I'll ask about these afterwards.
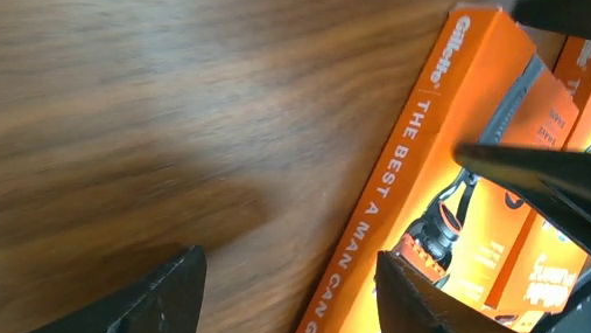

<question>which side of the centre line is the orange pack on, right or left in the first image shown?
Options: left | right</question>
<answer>right</answer>
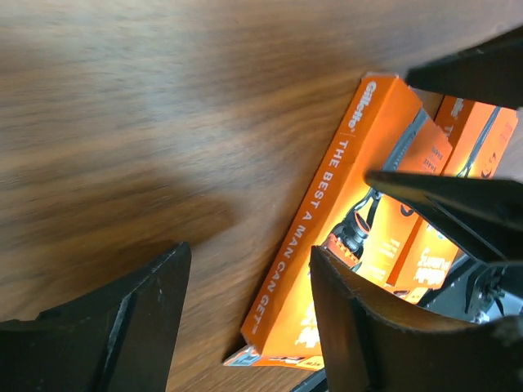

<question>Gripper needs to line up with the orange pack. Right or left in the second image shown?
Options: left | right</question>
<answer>right</answer>
